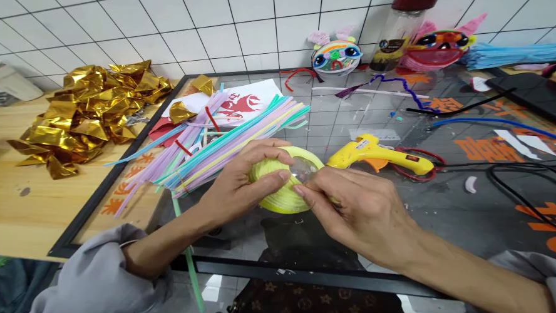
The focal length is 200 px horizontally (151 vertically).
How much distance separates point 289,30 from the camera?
1.376 feet

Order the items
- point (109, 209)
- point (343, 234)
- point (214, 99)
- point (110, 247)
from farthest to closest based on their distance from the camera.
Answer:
1. point (214, 99)
2. point (109, 209)
3. point (110, 247)
4. point (343, 234)

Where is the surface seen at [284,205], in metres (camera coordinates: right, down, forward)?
(0.005, 0.067, 0.224)

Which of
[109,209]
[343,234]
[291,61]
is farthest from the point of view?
[291,61]

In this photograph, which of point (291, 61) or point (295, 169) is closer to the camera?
point (295, 169)

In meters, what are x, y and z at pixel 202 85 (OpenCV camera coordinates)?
(-0.193, -0.240, 0.449)

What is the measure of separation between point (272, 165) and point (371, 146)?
0.604 ft

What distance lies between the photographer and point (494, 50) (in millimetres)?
436

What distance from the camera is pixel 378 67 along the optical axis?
47.4 centimetres

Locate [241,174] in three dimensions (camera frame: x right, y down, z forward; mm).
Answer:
(-39, 23, 204)

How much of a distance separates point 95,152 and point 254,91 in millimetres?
389

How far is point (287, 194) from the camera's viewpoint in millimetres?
214

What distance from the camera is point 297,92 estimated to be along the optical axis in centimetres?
61.7

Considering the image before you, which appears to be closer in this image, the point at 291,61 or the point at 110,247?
the point at 110,247

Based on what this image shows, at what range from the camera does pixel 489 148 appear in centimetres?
34.3

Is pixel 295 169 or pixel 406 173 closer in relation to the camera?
pixel 295 169

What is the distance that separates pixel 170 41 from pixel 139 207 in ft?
1.723

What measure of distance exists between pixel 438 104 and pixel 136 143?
62.1cm

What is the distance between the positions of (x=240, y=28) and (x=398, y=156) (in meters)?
0.492

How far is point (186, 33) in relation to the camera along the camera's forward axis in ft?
1.354

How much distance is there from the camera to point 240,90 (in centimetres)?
47.2

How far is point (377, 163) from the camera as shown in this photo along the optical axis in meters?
0.313

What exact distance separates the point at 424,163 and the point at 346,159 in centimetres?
9.7
